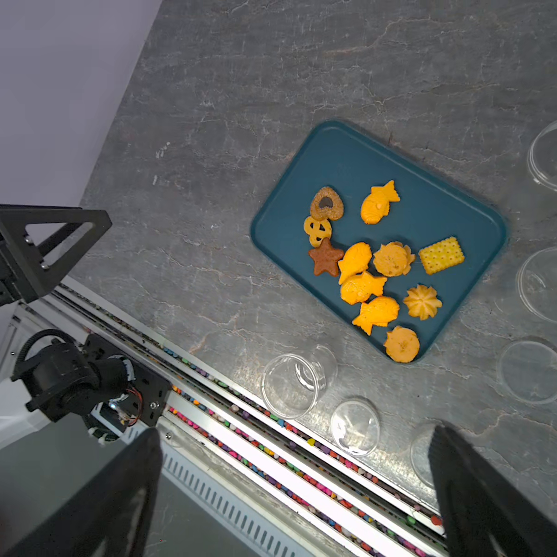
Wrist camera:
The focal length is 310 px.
Need to align with the blue tray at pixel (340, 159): what's my horizontal and vertical correction? Measure in cm. Use signs: + is right and down.
6.5, -1.7
Given the gripper's current pointing direction, how far ahead of the fingertips is the blue tray? Measure in cm.
43.7
